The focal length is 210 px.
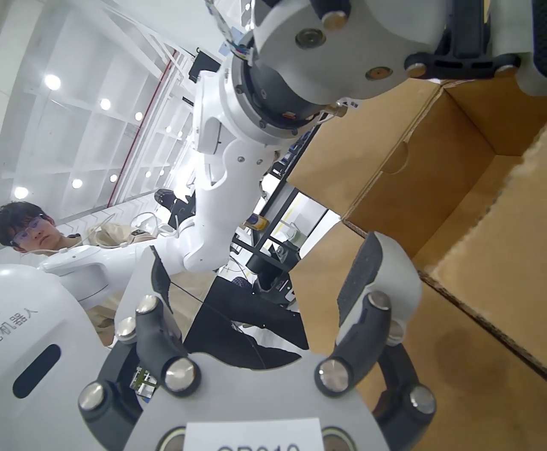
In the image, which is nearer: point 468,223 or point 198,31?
point 468,223

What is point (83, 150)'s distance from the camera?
12.964 ft

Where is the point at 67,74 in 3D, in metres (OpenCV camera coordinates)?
(-3.348, -2.472, 3.030)

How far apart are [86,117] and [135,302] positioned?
17.784ft

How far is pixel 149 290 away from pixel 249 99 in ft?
0.43

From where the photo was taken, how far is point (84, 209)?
4572 millimetres

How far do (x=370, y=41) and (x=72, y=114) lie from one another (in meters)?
5.29

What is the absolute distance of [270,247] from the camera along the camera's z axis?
1.51 m

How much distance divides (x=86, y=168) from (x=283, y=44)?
227.23 inches

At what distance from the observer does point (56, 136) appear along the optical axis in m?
3.36

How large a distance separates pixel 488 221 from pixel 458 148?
0.11m

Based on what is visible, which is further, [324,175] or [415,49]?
[324,175]

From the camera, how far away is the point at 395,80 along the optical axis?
8.8 cm

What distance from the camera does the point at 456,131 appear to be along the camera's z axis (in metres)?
0.28

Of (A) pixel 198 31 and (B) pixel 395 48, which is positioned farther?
(A) pixel 198 31

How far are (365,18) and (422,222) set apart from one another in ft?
1.14

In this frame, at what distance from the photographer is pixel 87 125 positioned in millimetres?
3779

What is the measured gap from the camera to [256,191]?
0.24 m

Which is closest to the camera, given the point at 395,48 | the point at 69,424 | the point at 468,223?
the point at 395,48

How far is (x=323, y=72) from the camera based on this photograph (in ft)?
0.29

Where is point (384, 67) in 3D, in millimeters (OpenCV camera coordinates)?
(48, -65, 82)

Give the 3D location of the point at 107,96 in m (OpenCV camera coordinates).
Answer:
(-3.210, -2.501, 3.808)

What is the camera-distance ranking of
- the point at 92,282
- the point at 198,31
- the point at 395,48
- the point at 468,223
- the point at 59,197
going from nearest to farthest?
1. the point at 395,48
2. the point at 468,223
3. the point at 92,282
4. the point at 198,31
5. the point at 59,197
